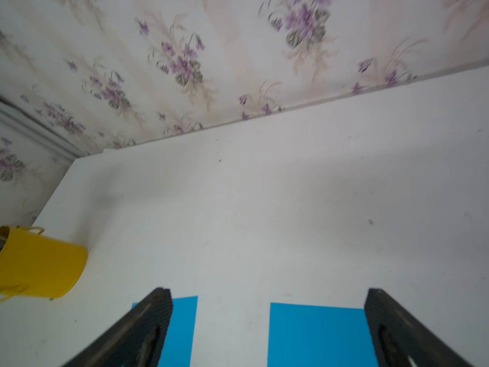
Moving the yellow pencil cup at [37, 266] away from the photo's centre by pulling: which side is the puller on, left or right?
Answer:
left
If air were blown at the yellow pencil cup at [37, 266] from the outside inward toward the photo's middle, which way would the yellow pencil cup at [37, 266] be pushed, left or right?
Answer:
right
